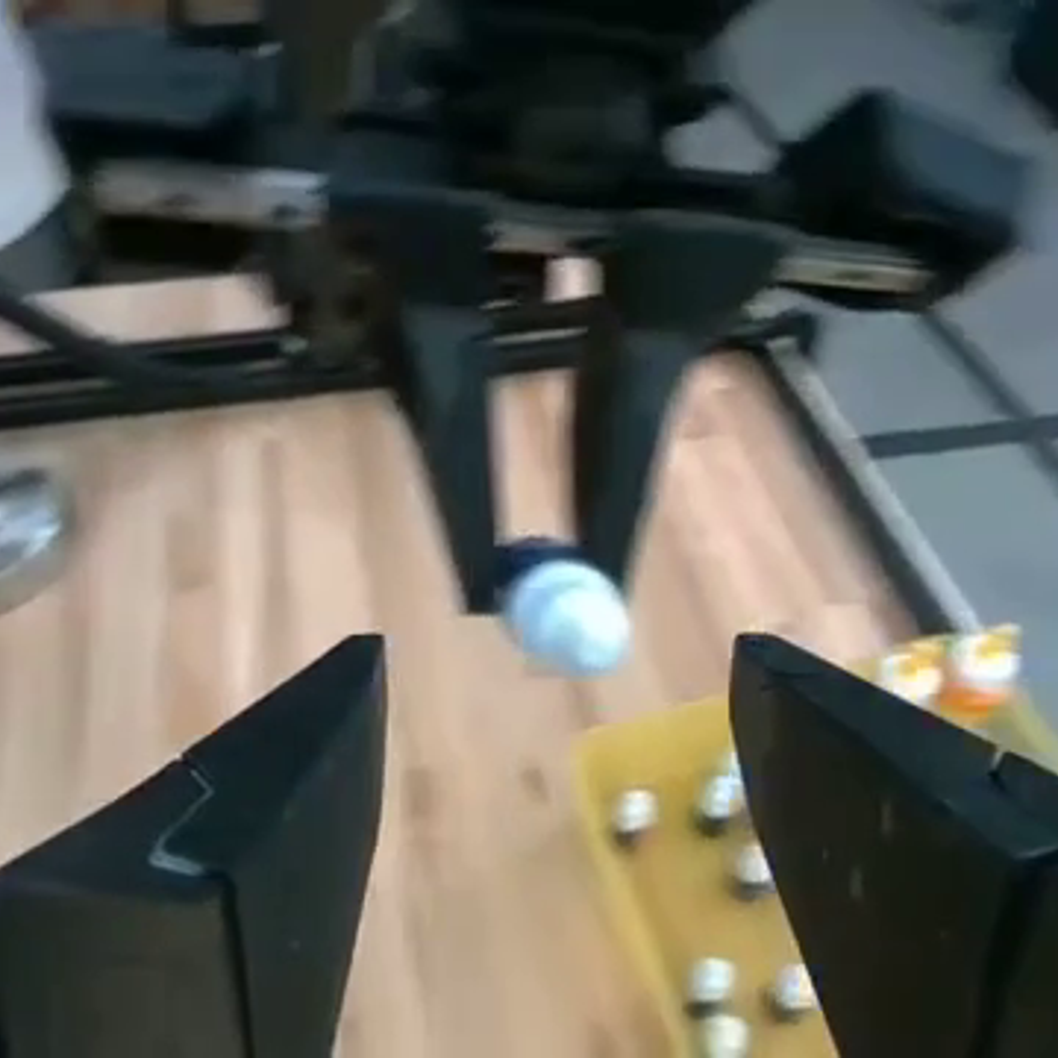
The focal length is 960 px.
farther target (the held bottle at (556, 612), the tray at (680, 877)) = tray
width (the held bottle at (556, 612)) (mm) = 19
